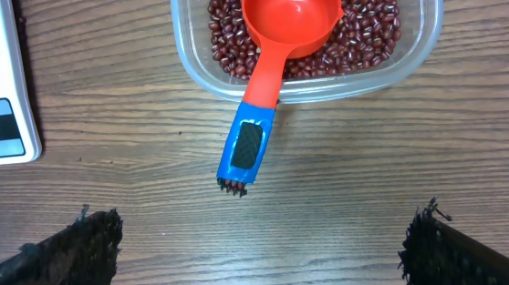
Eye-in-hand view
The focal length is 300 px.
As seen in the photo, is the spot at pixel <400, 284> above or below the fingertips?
In the photo, the spot at pixel <400, 284> is below the fingertips.

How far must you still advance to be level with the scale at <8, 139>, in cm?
Roughly 16.9cm ahead of the tips.

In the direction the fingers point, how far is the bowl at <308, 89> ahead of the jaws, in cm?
Estimated 9.9cm.

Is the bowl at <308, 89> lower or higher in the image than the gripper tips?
The bowl at <308, 89> is higher in the image.

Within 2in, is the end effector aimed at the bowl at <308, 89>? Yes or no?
yes

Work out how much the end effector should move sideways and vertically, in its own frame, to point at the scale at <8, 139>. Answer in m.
It's 0.243m to the left and 0.060m down.

